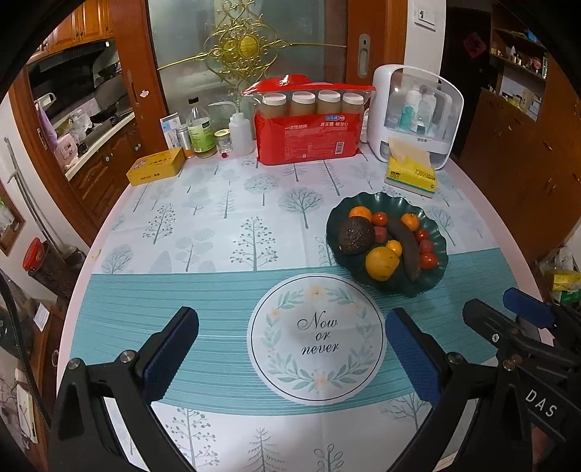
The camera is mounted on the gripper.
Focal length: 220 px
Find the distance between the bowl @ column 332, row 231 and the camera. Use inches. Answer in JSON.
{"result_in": 15.3}
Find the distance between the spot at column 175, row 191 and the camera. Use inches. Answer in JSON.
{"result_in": 20.6}
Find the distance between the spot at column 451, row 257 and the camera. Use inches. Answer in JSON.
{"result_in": 14.4}
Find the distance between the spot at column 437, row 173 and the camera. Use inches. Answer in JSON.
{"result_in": 21.8}
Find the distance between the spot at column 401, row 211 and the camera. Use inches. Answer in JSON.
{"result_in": 16.9}
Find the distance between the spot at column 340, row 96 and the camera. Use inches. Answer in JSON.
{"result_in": 17.3}
